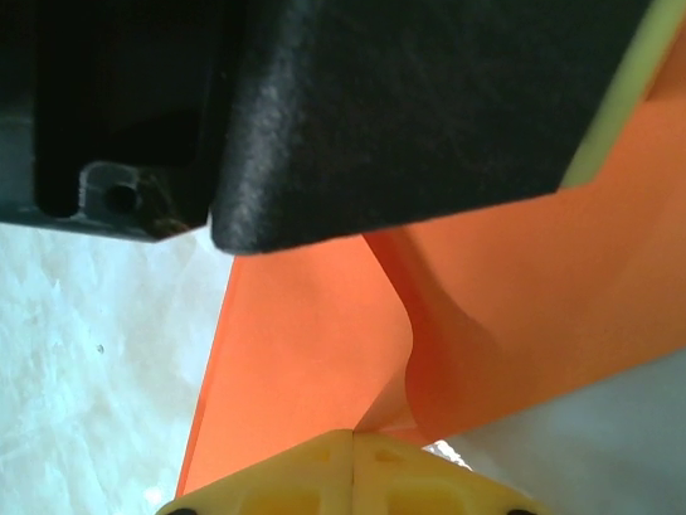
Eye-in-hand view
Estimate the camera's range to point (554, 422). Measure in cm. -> 8.7
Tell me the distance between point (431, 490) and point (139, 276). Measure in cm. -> 13.5
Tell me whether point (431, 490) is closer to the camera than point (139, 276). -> Yes
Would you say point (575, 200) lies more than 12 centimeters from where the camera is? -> No
